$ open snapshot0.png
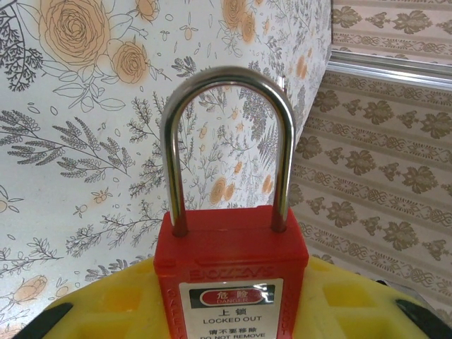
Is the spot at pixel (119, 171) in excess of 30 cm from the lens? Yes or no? No
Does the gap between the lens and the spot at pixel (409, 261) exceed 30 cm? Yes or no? Yes
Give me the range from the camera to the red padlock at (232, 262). 6.9 cm
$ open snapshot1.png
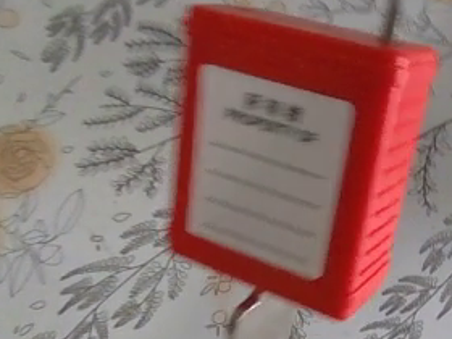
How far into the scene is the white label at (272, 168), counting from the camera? 10.2 cm
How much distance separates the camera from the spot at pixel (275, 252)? 10.5 cm
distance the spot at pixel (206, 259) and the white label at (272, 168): 2.2 cm
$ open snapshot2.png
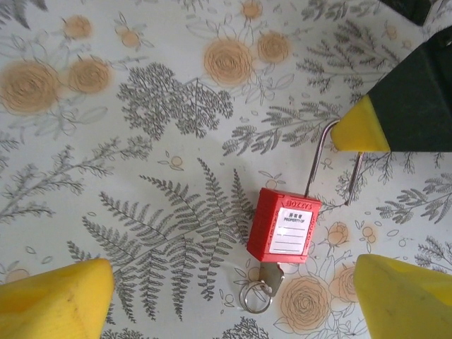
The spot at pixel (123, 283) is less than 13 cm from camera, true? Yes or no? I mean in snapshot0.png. Yes
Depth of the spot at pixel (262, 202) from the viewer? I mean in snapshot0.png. 59.7 cm
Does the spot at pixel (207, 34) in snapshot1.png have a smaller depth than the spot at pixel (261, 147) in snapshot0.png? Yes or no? Yes
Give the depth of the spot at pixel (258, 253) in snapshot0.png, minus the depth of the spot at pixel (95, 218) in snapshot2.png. -11.7 cm
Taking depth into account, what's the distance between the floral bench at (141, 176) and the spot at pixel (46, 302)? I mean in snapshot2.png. 13.5 cm
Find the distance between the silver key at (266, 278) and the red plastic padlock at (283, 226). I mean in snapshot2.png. 4.5 cm
